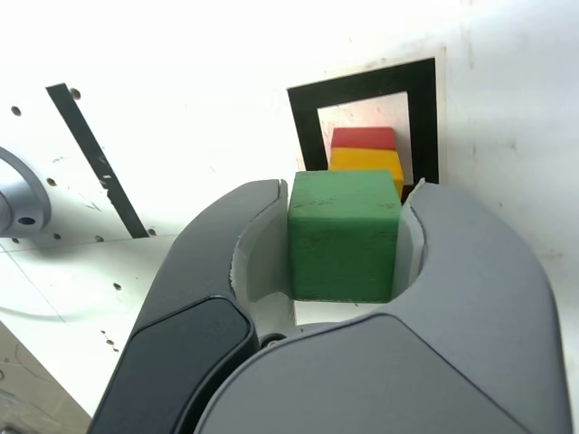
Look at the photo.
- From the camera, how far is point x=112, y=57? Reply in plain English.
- Its depth is about 25.7 centimetres.
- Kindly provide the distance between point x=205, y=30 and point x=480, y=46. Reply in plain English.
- Just about 17.6 centimetres.
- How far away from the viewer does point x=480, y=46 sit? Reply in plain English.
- It's roughly 21.4 centimetres from the lens.
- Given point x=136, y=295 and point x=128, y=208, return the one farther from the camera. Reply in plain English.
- Point x=136, y=295 is the farther one.
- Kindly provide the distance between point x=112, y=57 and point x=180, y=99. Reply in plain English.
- 5.6 centimetres or so.
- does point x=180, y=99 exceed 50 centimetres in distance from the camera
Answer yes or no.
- no
